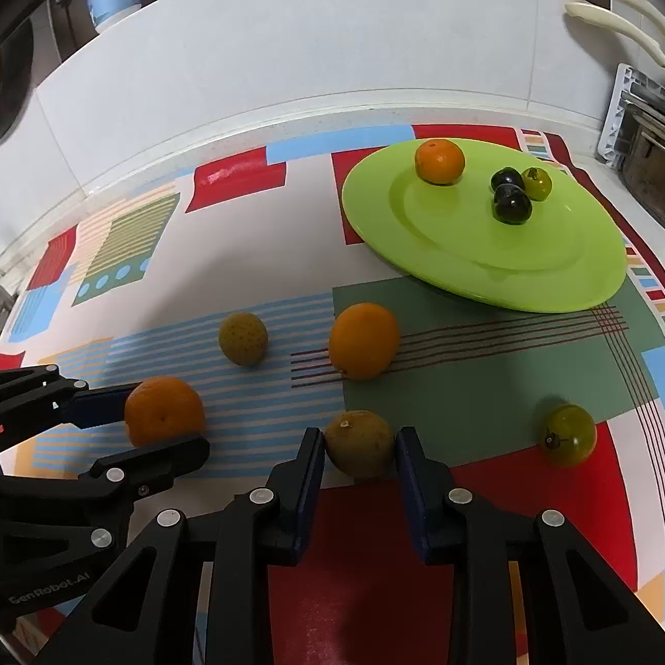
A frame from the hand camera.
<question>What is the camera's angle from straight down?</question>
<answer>35°</answer>
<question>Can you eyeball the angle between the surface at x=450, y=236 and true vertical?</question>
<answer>88°</answer>
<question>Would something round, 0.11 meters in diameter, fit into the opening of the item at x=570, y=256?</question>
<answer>Yes</answer>
